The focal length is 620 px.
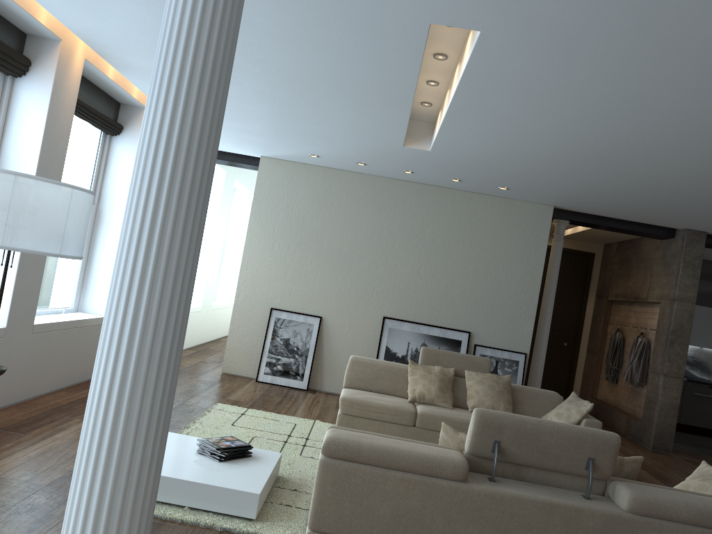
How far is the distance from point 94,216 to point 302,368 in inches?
126

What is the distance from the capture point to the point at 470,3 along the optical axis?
10.3 feet

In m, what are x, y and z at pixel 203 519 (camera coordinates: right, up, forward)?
(-0.87, -1.43, 3.50)

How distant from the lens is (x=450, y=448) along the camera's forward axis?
11.1 ft

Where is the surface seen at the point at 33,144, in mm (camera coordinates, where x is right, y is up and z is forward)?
(-2567, 975, 4900)

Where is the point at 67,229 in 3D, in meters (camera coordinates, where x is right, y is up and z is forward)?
(-1.45, 0.19, 3.09)

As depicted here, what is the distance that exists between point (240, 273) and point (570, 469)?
5.83 metres

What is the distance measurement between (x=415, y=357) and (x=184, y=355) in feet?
11.6

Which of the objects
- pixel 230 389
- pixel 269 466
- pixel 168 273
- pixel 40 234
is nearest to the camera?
pixel 168 273

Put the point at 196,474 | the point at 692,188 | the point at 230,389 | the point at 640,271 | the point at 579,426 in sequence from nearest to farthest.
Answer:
the point at 579,426 < the point at 196,474 < the point at 692,188 < the point at 230,389 < the point at 640,271

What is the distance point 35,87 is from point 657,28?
446cm

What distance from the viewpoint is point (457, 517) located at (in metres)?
3.09

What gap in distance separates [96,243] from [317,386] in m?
3.35

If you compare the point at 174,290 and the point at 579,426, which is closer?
the point at 174,290

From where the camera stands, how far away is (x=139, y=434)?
125 cm

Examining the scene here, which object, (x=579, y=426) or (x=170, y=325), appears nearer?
(x=170, y=325)

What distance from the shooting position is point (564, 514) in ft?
10.1

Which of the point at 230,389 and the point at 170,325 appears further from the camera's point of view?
the point at 230,389

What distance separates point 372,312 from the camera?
27.2 feet

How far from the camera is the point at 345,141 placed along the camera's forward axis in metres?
6.68

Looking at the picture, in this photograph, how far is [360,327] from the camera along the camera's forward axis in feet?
27.2

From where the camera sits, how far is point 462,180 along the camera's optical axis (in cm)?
766

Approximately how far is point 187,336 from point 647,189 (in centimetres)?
697
